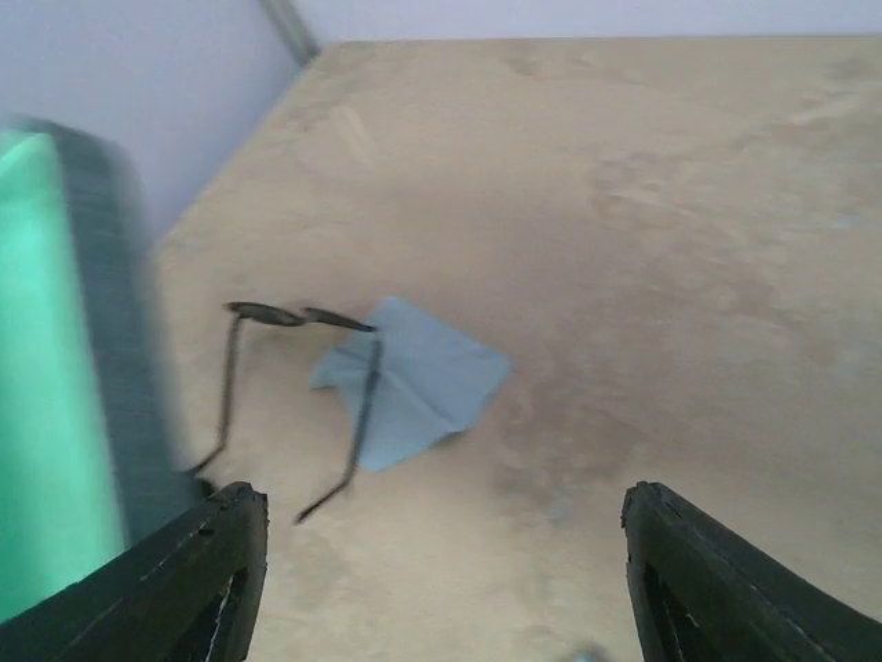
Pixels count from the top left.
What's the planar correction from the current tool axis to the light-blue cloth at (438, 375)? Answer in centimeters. left by 0.6 cm, down by 12.8 cm
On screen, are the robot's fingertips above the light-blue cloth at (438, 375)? no
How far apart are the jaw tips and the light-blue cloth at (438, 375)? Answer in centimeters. 29.1 cm
